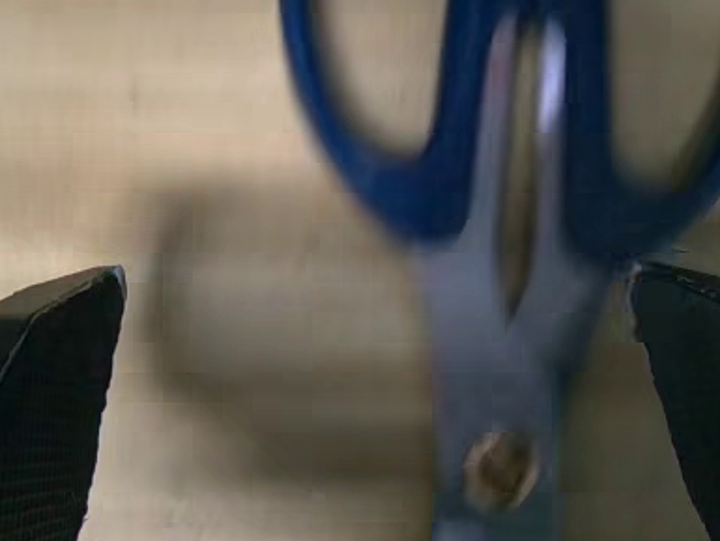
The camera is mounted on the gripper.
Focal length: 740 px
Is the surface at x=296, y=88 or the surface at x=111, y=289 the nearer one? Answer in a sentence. Between the surface at x=296, y=88 and the surface at x=111, y=289, the one closer to the camera is the surface at x=111, y=289.
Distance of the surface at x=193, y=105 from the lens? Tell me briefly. The depth of the surface at x=193, y=105 is 0.126 metres.
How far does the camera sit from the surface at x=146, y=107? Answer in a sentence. In this image, the depth of the surface at x=146, y=107 is roughly 0.126 metres.
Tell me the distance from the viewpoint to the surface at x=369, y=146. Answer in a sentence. The camera's distance to the surface at x=369, y=146 comes out to 0.124 metres.
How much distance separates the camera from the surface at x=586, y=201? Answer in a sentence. From the viewpoint of this photo, the surface at x=586, y=201 is 0.121 metres away.
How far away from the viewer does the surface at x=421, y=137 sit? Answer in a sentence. Along the camera's viewing axis, the surface at x=421, y=137 is 0.126 metres out.
